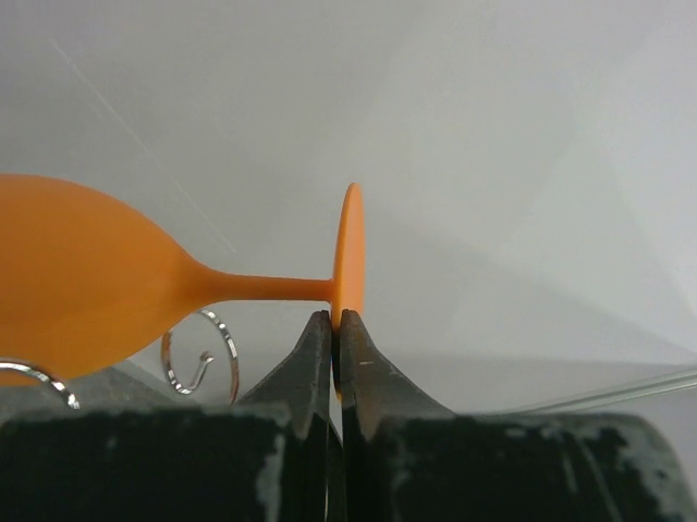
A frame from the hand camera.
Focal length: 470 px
Question: How far does the spot at [517, 388] lie from the point of view of this shot?
A. 52.0cm B. 157.9cm C. 90.6cm
Answer: C.

Question: Depth estimate for the spot at [517, 306], please.
A. 15.0cm B. 41.0cm C. 24.8cm D. 67.8cm
Answer: D.

Question: Give me the depth of the spot at [37, 322].
A. 13.7cm B. 25.8cm C. 48.7cm
Answer: A.

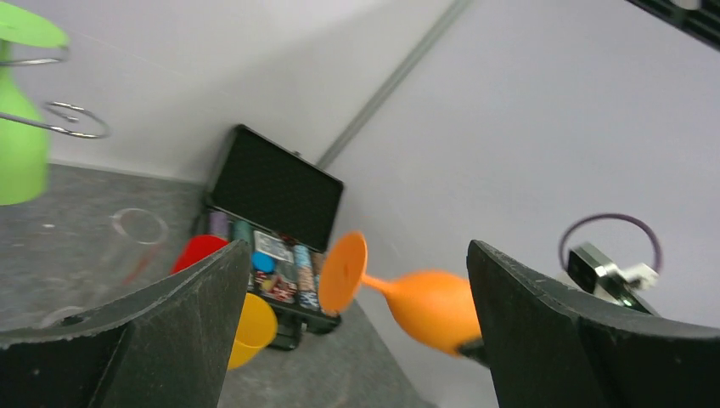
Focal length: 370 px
Question: How far does the spot at [379, 169] lie from the point of view of this shot?
A. 51.0cm B. 104.6cm
Answer: B.

Question: Depth estimate for the spot at [424, 46], please.
A. 195.8cm B. 49.9cm C. 98.9cm
Answer: C.

Question: Give me the depth of the spot at [89, 324].
A. 3.9cm B. 7.1cm C. 2.2cm
Answer: B.

